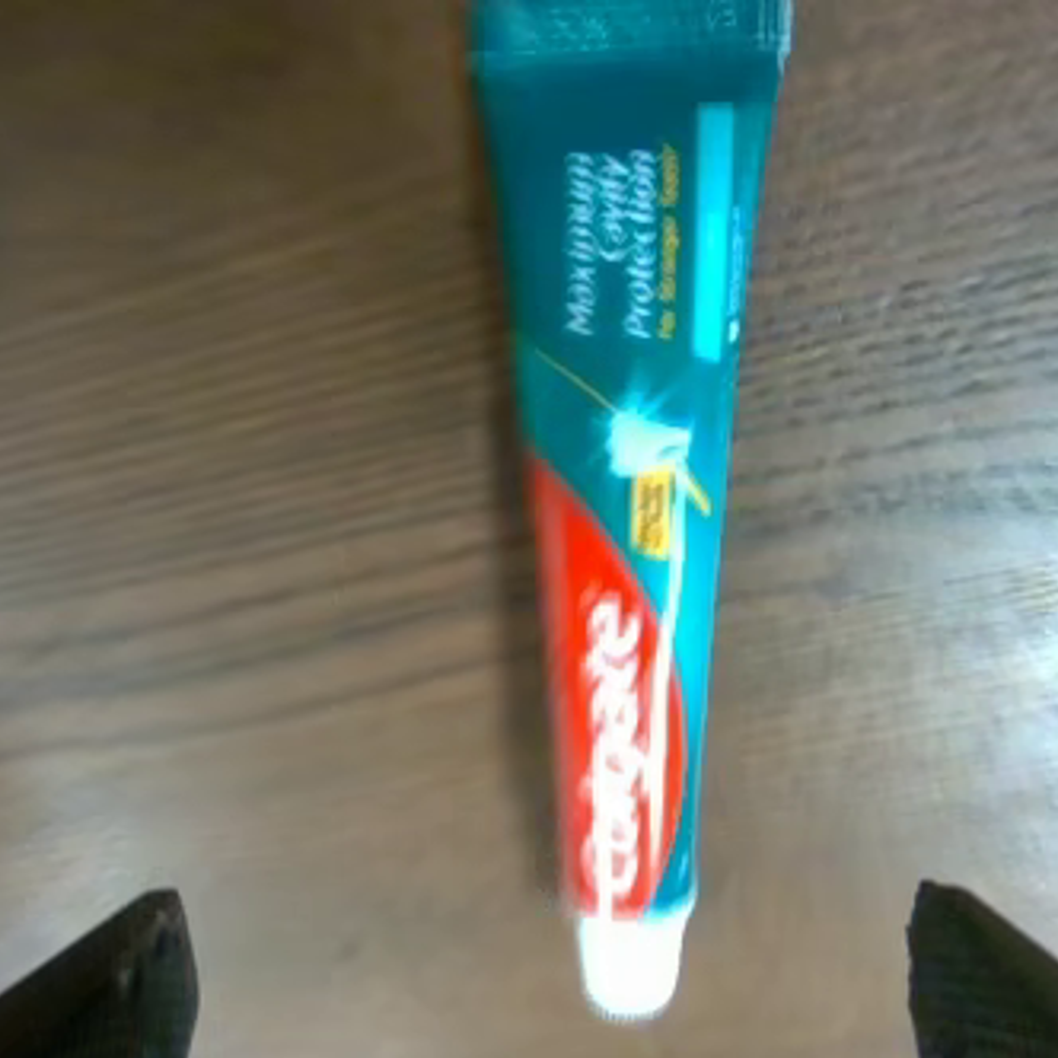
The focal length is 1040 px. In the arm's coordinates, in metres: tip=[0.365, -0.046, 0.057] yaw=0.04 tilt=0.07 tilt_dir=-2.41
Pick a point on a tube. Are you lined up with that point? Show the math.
Tube: pixel (629, 508)
Where the gripper would land: (547, 663)
Gap right in the image ~ 0.010 m
Gap up in the image ~ 0.023 m
Image right, in the arm's axes = (cos(yaw), sin(yaw)) = (cos(0.04), sin(0.04)) = (0.999, 0.040)
Image up, in the arm's axes = (-sin(yaw), cos(yaw)) = (-0.040, 0.999)
Move = gap right * image right + gap up * image up = 0.010 * (0.999, 0.040) + 0.023 * (-0.040, 0.999) = (0.009, 0.023) m
Goal = tip + move = (0.365, -0.046) + (0.009, 0.023) = (0.374, -0.023) m
Distance to move = sqrt(0.009**2 + 0.023**2) = 0.025 m
Lined up (within 0.02 m)? 0.025 >= 0.02, so no
